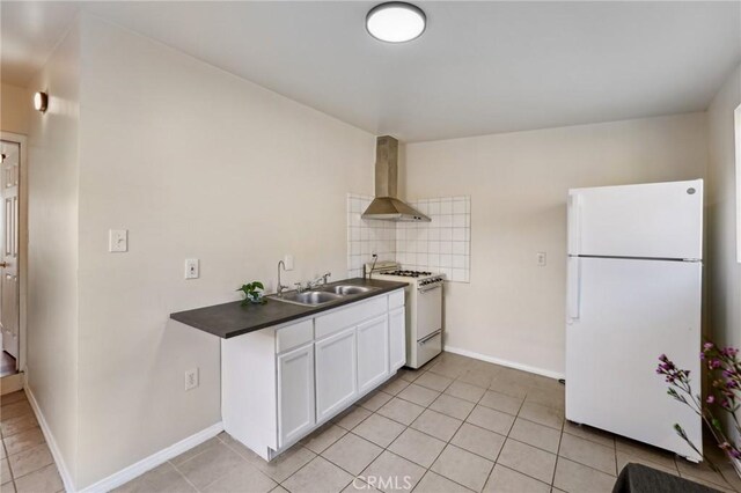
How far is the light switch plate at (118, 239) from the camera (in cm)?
177.4
